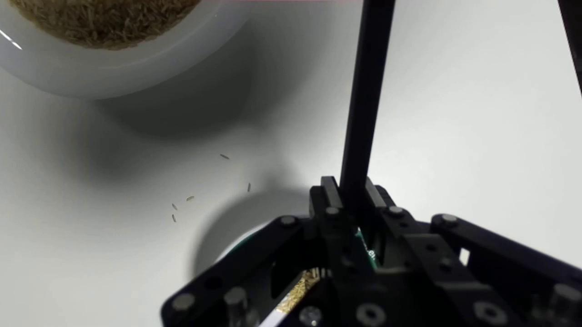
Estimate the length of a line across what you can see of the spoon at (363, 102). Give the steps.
Actual size ≈ 1.2 cm
Opposite edges: (350, 101), (378, 105)
Apparent size = sqrt((378 - 350)^2 + (105 - 101)^2) = 28 px
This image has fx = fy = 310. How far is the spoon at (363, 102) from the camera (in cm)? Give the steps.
Distance from the camera = focal length * actual size / apparent size = 310 * 1.2 / 28 = 13.3 cm
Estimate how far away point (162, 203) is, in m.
0.270
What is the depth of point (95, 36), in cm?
22.0
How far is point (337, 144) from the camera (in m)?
0.278
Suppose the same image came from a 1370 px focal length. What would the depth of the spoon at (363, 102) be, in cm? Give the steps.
Distance from the camera = focal length * actual size / apparent size = 1370 * 1.2 / 28 = 58.7 cm
